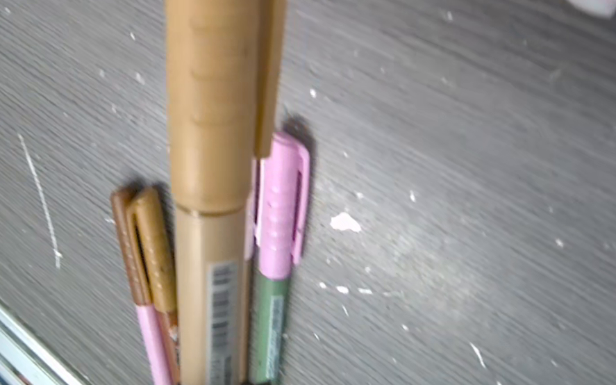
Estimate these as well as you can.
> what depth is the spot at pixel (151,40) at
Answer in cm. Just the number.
18.9
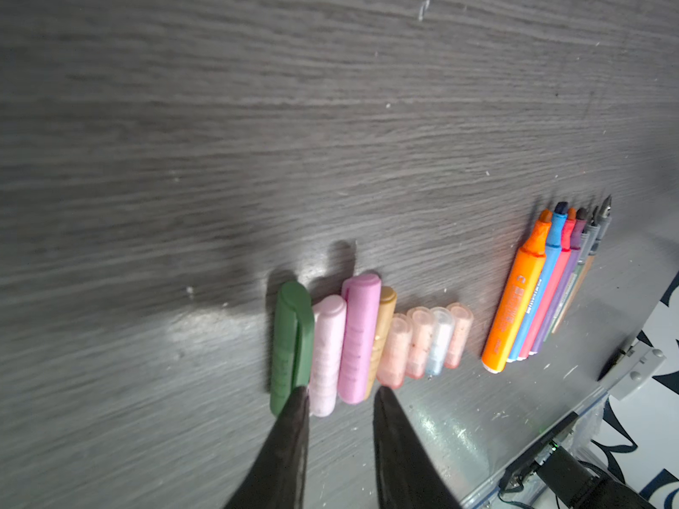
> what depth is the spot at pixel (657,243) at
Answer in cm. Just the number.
34.8
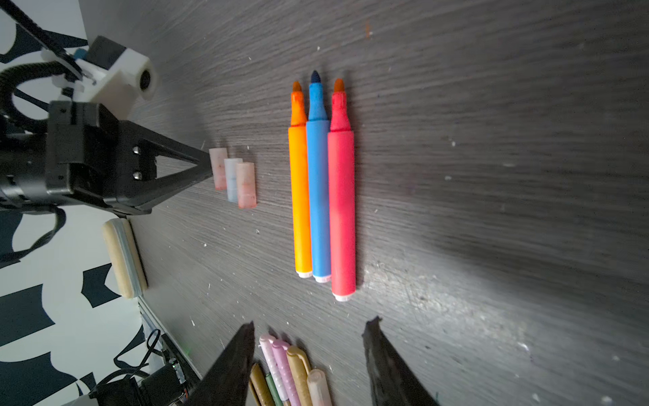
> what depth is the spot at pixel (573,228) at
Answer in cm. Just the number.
8.3
